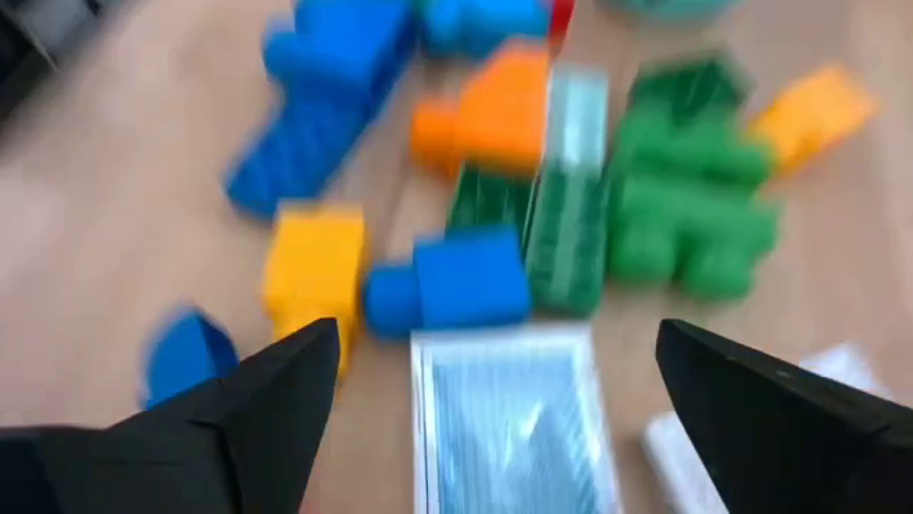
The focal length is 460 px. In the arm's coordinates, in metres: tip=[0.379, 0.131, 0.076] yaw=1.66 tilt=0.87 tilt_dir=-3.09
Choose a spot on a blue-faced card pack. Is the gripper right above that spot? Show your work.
Blue-faced card pack: at (515, 414)
Going straight down, the gripper lands at: (483, 395)
Error right in the image ≈ 0.011 m
Error up in the image ≈ -0.007 m
Image right, in the arm's axes = (cos(yaw), sin(yaw)) = (cos(1.66), sin(1.66)) = (-0.089, 0.996)
Image up, in the arm's axes = (-sin(yaw), cos(yaw)) = (-0.996, -0.089)
Move = error right * image right + error up * image up = 0.011 * (-0.089, 0.996) + (-0.007) * (-0.996, -0.089) = (0.006, 0.012) m
New position = tip + move = (0.379, 0.131) + (0.006, 0.012) = (0.385, 0.143) m
Distance to move = sqrt(0.006^2 + 0.012^2) = 0.013 m
Lined up (within 0.02 m)? 0.013 < 0.02, so yes
